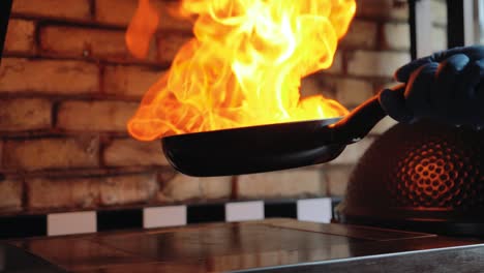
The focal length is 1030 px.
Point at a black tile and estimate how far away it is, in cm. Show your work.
Position in the image: (119, 219)
Opposite edges: (97, 221), (142, 217)
Size in the image = sqrt((142 - 97)^2 + (221 - 217)^2) = 45 px
True size ≈ 10.0 cm
Depth = focal length * true size / size in the image = 1030 * 10.0 / 45 = 228.9 cm
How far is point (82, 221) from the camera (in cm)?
227.7
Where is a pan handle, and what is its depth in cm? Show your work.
Position in the image: (361, 120)
Opposite edges: (335, 141), (404, 85)
Size in the image = sqrt((404 - 335)^2 + (141 - 85)^2) = 89 px
True size ≈ 12.8 cm
Depth = focal length * true size / size in the image = 1030 * 12.8 / 89 = 148.1 cm
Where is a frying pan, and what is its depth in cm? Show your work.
Position in the image: (271, 143)
Opposite edges: (170, 161), (403, 89)
Size in the image = sqrt((403 - 170)^2 + (161 - 89)^2) = 244 px
True size ≈ 35.4 cm
Depth = focal length * true size / size in the image = 1030 * 35.4 / 244 = 149.4 cm
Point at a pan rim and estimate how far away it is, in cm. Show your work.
Position in the image: (256, 126)
Opposite edges: (161, 139), (343, 116)
Size in the image = sqrt((343 - 161)^2 + (139 - 116)^2) = 183 px
True size ≈ 26.6 cm
Depth = focal length * true size / size in the image = 1030 * 26.6 / 183 = 149.7 cm
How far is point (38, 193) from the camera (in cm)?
223.4
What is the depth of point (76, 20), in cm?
228.1
